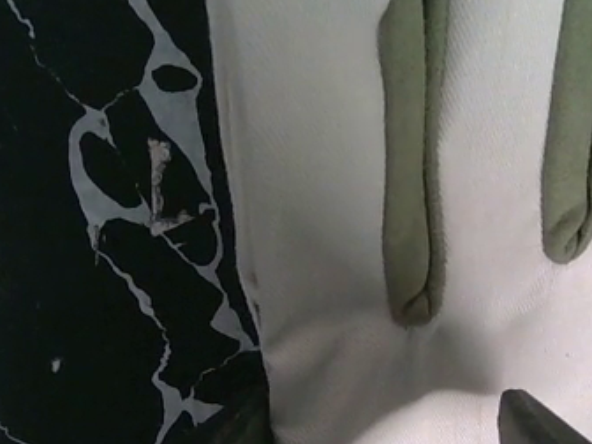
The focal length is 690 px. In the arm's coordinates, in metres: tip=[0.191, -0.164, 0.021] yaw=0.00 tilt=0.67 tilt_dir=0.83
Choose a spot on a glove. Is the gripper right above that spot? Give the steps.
Glove: at (534, 125)
Spot straight below the gripper: (386, 402)
Gap right in the picture ≈ 0.027 m
Gap up in the picture ≈ 0.058 m
Picture right, in the arm's axes = (cos(yaw), sin(yaw)) = (cos(0.00), sin(0.00)) = (1.000, 0.000)
Picture up, in the arm's axes = (-sin(yaw), cos(yaw)) = (0.000, 1.000)
Move = gap right · picture right + gap up · picture up = 0.027 · (1.000, 0.000) + 0.058 · (0.000, 1.000) = (0.027, 0.058) m
Target = tip + move = (0.191, -0.164) + (0.027, 0.058) = (0.218, -0.106) m
Distance to move = √(0.027² + 0.058²) = 0.064 m
Lined up (within 0.02 m)? 0.064 ≥ 0.02, so no
